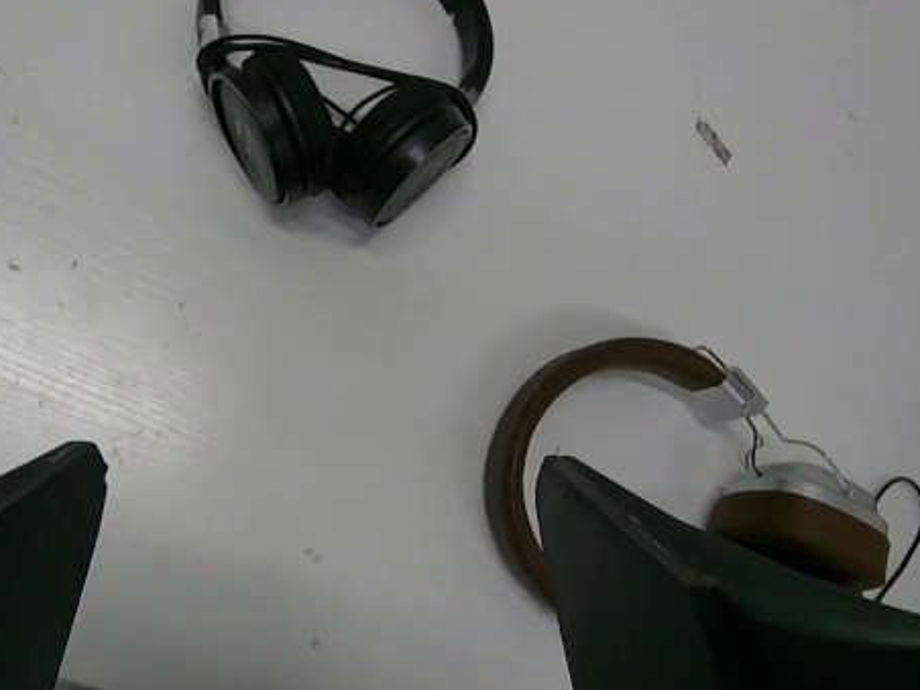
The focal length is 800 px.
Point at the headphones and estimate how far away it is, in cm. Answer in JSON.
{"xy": [381, 159], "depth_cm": 34.7}
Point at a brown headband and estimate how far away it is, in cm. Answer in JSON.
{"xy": [648, 357], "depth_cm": 41.0}
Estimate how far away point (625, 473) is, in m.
0.43
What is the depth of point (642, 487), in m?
0.43
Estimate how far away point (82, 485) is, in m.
0.14
